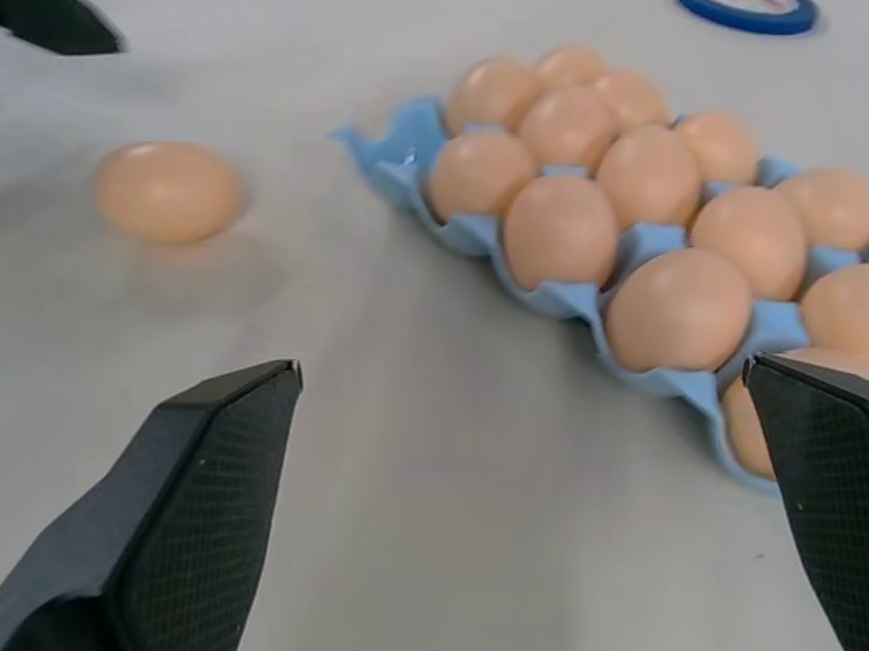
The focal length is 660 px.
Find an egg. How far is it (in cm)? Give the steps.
Location: (678, 314)
Endpoints: (606, 311), (751, 308)
Size in the image = √((751 − 606)² + (311 − 308)²) = 145 px
Actual size ≈ 4.6 cm
Depth = focal length × actual size / size in the image = 660 × 4.6 / 145 = 20.9 cm
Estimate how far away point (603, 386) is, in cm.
23.7
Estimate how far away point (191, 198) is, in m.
0.246
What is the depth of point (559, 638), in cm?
16.9
